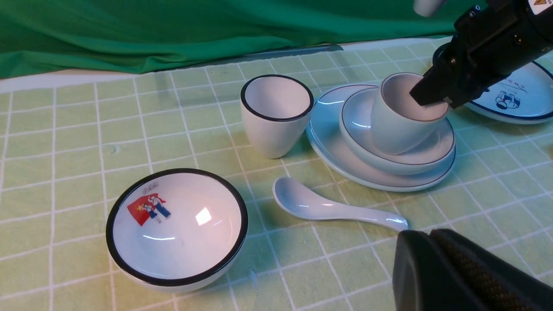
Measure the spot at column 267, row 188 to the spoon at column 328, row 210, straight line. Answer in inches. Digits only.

2.8

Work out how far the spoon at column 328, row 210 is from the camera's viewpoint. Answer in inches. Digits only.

16.1

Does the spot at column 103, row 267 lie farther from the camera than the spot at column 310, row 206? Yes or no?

no

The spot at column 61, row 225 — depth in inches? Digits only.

14.7

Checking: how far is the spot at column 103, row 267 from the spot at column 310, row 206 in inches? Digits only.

8.1

